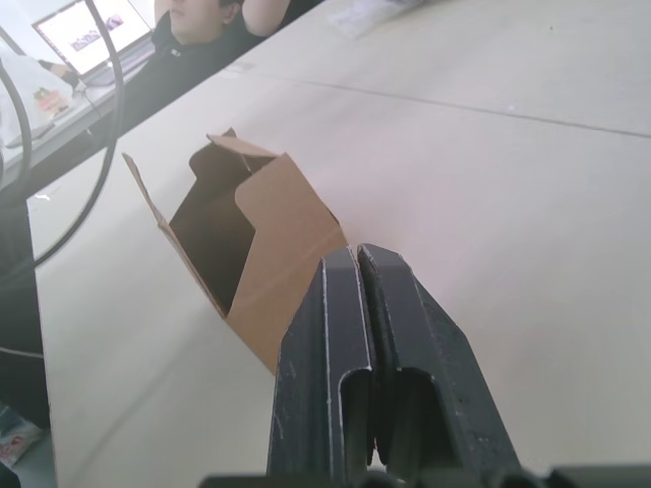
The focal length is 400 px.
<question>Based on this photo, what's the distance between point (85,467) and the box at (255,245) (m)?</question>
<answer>They're about 0.184 m apart.</answer>
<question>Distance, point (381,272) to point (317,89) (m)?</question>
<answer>About 0.424 m apart.</answer>
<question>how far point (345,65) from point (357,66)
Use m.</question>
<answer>I get 0.019 m.</answer>
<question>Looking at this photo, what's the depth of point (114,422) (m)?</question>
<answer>Depth: 0.240 m.</answer>
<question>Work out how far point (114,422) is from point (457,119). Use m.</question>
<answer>Roughly 0.316 m in a straight line.</answer>
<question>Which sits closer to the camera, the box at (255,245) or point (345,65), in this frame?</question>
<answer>The box at (255,245) is the nearer one.</answer>
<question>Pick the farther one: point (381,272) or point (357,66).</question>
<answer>Point (357,66), I'd say.</answer>
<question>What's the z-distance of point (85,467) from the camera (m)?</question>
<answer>Maybe 0.227 m.</answer>
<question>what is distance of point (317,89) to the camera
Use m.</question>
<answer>I'd say 0.459 m.</answer>
